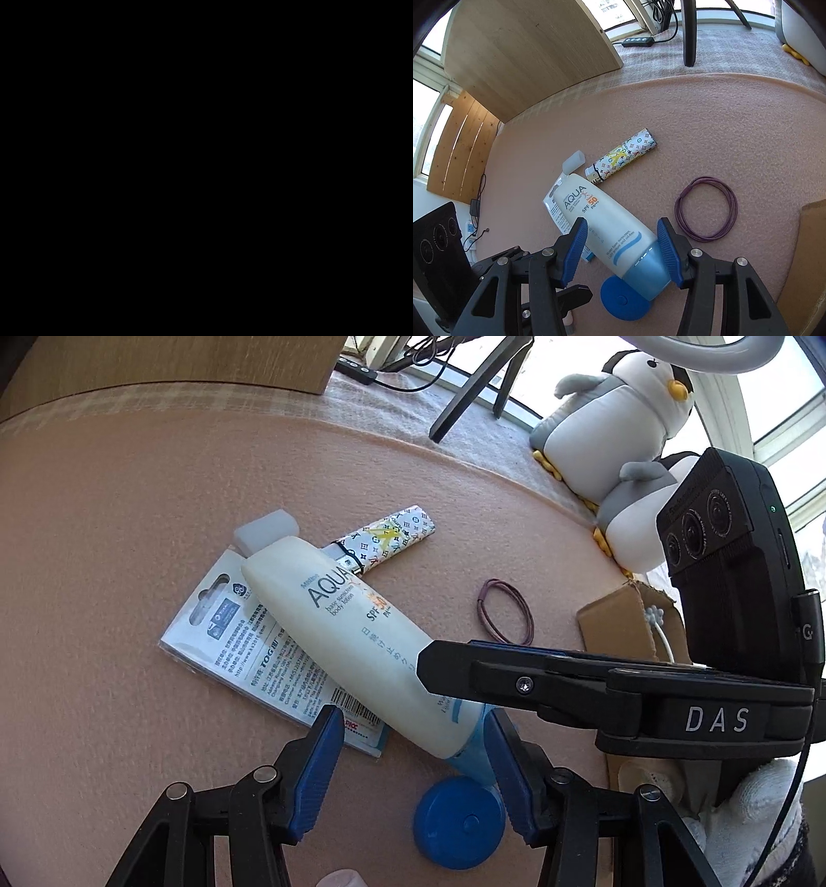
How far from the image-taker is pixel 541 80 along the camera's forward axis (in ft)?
0.951

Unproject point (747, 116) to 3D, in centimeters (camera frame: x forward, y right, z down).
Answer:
(11.4, 12.2, -5.2)

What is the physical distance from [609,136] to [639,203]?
0.088 meters

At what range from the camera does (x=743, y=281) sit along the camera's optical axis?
0.142 ft

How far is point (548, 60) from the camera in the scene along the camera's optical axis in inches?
9.33

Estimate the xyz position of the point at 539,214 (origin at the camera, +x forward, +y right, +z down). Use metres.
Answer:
(0.216, -0.122, 0.069)

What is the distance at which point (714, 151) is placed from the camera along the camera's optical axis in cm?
12.4

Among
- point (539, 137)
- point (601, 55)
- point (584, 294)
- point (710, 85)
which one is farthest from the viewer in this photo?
point (539, 137)

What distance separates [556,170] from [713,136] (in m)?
0.204

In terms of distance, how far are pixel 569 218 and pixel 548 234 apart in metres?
0.085

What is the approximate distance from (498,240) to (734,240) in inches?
17.63

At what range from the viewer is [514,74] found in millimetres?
274

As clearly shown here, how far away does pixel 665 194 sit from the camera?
5.35 inches

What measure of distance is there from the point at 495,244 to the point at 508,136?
32.7 centimetres

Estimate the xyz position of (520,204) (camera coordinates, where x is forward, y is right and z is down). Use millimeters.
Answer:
(255, -184, 66)

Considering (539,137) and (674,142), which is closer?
(674,142)

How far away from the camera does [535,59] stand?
0.770 ft

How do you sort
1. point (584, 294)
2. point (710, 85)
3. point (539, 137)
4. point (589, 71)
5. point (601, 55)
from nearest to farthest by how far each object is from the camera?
point (584, 294) < point (710, 85) < point (601, 55) < point (589, 71) < point (539, 137)

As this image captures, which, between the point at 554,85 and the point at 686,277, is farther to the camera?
the point at 554,85

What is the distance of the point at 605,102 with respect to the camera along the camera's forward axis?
21.5 cm

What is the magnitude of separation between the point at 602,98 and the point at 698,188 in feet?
0.590

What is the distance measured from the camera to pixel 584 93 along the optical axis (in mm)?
258

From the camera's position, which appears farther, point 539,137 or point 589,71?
point 539,137
